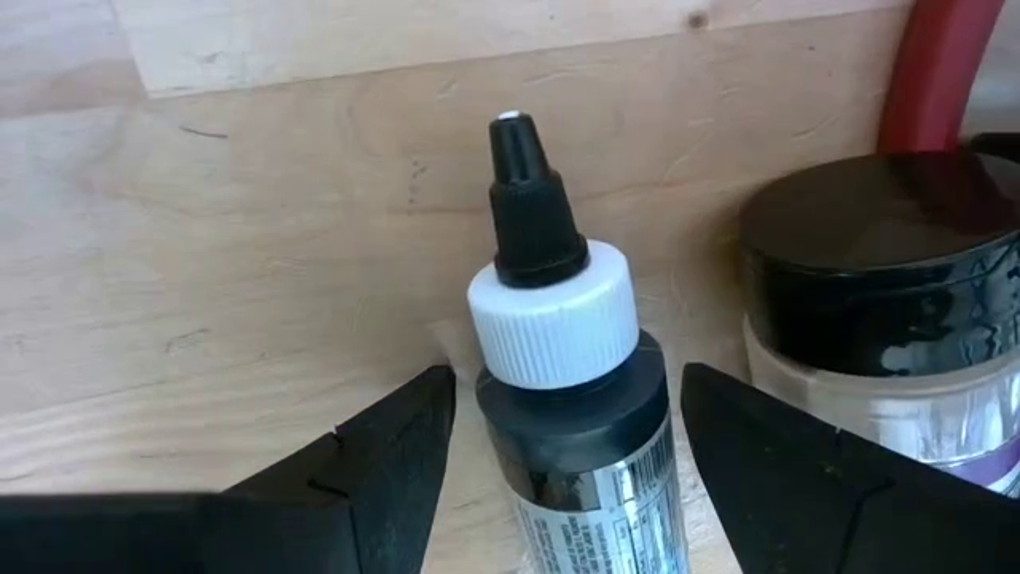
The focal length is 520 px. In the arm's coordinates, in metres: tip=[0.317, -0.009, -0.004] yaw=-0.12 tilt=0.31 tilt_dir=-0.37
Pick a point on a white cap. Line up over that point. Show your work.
White cap: at (558, 329)
Spot straight below the gripper: (561, 382)
Offset right in the image ≈ -0.009 m
Offset up in the image ≈ 0.025 m
Image right, in the arm's axes = (cos(yaw), sin(yaw)) = (cos(-0.12), sin(-0.12)) = (0.993, -0.120)
Image up, in the arm's axes = (-sin(yaw), cos(yaw)) = (0.120, 0.993)
Move = offset right * image right + offset up * image up = -0.009 * (0.993, -0.120) + 0.025 * (0.120, 0.993) = (-0.006, 0.026) m
Goal = tip + move = (0.317, -0.009) + (-0.006, 0.026) = (0.311, 0.017) m
Length of the move = sqrt((-0.006)^2 + 0.026^2) = 0.027 m
Lined up already (within 0.02 m)? 0.027 >= 0.02, so no
